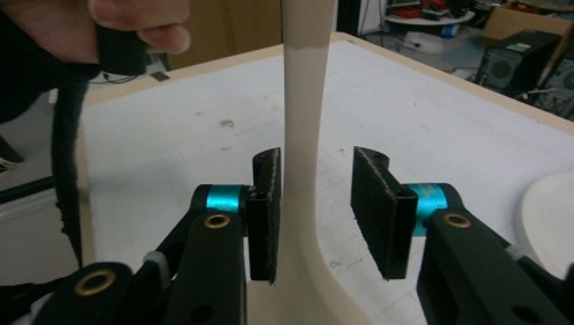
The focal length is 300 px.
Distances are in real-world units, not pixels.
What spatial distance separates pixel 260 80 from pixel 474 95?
328mm

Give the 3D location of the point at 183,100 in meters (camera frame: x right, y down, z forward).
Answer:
(-0.157, -0.093, 0.448)

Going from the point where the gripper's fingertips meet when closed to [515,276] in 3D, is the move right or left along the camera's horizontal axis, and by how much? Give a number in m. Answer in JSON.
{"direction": "right", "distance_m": 0.031}

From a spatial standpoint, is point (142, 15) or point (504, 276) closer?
point (504, 276)

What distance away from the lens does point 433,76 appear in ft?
1.577

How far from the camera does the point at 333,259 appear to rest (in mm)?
233

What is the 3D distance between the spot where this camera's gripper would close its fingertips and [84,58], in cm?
14.1

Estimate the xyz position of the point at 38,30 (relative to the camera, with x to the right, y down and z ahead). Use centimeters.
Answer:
(-12.5, -6.6, 14.7)

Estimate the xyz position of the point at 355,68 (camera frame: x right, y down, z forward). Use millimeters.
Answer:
(121, -165, 518)

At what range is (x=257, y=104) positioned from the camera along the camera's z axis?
0.429 m

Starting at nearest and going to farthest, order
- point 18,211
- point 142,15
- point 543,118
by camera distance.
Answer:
point 142,15 → point 543,118 → point 18,211

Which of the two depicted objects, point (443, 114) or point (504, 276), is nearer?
point (504, 276)

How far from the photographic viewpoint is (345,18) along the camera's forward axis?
1370 millimetres

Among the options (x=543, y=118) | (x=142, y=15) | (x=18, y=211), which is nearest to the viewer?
(x=142, y=15)

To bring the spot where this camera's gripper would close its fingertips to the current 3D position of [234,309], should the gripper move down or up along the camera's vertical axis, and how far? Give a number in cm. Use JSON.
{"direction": "down", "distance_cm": 1.7}

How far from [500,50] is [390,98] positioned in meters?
1.316

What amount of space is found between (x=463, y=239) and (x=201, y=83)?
49.1cm

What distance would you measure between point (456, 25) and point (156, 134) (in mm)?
2991

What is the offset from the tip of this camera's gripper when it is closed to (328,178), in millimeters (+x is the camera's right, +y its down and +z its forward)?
(34, 10, 192)

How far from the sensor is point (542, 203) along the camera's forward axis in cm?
25.2

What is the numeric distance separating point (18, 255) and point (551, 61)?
2.566 metres

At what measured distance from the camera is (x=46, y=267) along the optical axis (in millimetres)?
1122

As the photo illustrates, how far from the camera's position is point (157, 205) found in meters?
0.286

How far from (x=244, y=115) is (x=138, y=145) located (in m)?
0.139

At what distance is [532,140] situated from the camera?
340 mm

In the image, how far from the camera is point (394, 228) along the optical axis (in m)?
0.075
